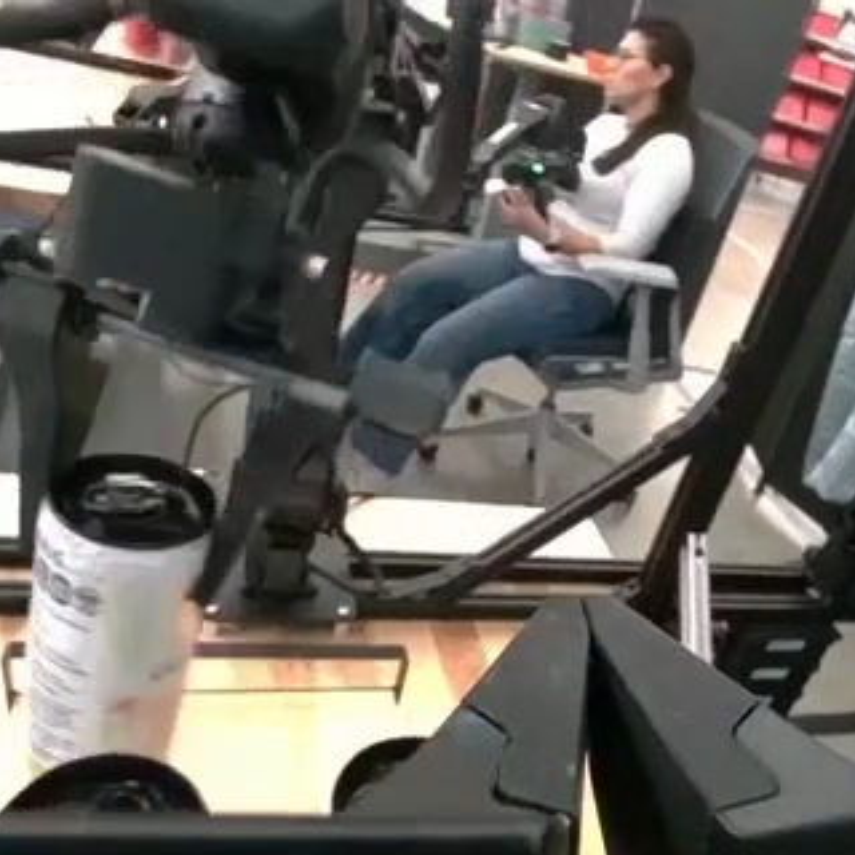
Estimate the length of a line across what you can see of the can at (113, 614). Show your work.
True size: about 5.4 cm
Edge pixels: (29, 608), (197, 620)
Size in the image = sqrt((197 - 29)^2 + (620 - 608)^2) = 168 px
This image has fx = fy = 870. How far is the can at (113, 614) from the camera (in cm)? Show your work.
Distance from the camera = focal length * true size / size in the image = 870 * 5.4 / 168 = 28.0 cm
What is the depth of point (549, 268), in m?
2.25
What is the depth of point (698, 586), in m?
0.80
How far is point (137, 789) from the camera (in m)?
0.24
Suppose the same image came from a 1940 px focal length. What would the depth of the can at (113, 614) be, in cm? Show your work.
Distance from the camera = focal length * true size / size in the image = 1940 * 5.4 / 168 = 62.4 cm
